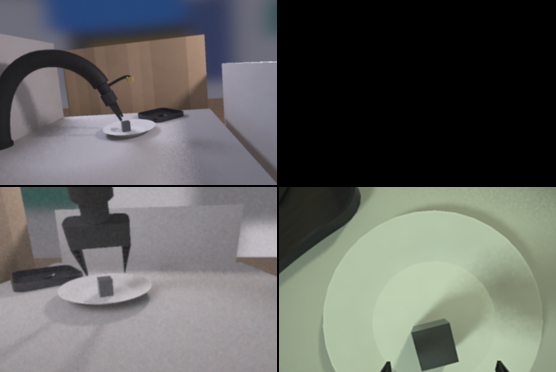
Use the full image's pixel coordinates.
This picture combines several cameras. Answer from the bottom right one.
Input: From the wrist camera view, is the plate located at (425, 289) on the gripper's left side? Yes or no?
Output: Yes.
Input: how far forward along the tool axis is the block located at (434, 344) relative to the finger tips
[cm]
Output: ~2.1 cm.
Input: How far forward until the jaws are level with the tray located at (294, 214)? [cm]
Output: ~12.0 cm.
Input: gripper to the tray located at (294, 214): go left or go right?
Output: Left.
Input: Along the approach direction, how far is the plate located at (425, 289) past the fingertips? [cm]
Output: ~8.3 cm.
